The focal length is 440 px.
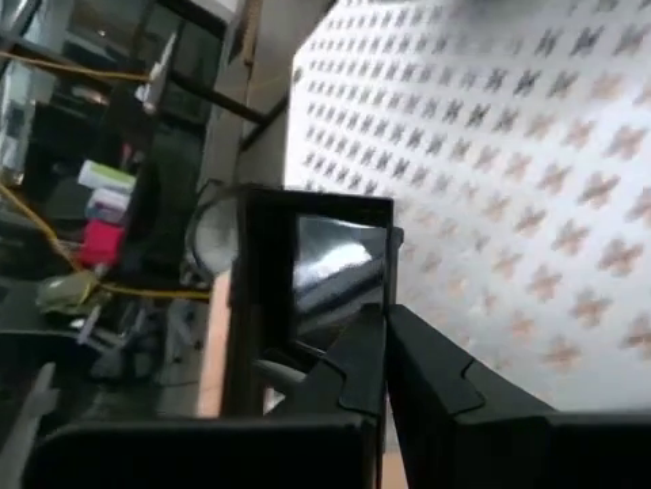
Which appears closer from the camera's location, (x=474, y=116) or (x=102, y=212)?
(x=474, y=116)

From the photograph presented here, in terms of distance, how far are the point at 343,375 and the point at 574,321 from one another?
0.171ft

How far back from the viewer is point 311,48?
0.25m

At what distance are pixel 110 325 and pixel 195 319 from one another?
52.0 cm

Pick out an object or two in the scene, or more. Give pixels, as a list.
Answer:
- square dish (311, 277)

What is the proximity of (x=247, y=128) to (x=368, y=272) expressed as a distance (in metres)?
3.47

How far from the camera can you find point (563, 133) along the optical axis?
10.2cm

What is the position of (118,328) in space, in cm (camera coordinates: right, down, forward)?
(-128.6, 52.0, 278.6)

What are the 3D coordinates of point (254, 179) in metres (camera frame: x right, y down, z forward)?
(-0.477, -0.435, 2.998)

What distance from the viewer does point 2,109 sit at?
3.19 metres

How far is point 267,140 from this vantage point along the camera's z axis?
9.871 feet

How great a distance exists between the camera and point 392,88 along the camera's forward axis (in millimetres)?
169

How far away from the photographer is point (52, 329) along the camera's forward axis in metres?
2.68

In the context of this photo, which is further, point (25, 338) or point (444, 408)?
point (25, 338)

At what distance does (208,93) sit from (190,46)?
5.845 feet

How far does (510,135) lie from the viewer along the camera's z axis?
11.5cm

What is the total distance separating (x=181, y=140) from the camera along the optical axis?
3.80 meters

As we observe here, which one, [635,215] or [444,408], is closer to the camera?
[444,408]
